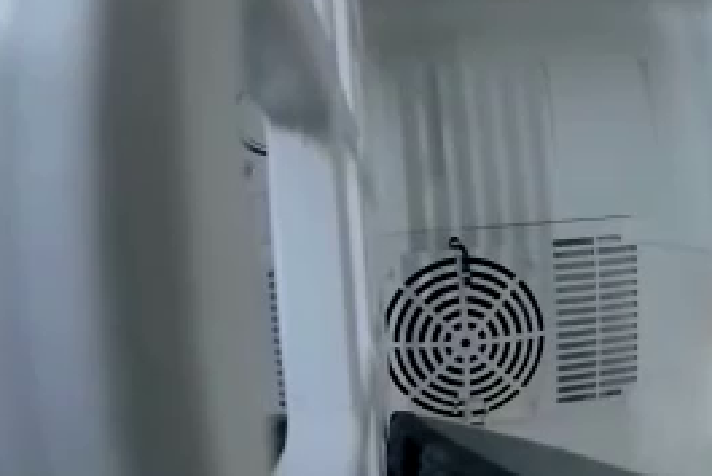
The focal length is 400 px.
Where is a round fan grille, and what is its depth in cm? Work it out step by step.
Pixel: (468, 337)
Endpoints: (405, 395), (519, 281)
Apparent size = sqrt((519 - 405)^2 + (395 - 281)^2) = 161 px
Physical size ≈ 8.1 cm
Distance = focal length * physical size / apparent size = 400 * 8.1 / 161 = 20.1 cm
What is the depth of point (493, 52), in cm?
19.9
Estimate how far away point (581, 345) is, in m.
0.193
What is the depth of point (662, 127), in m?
0.194
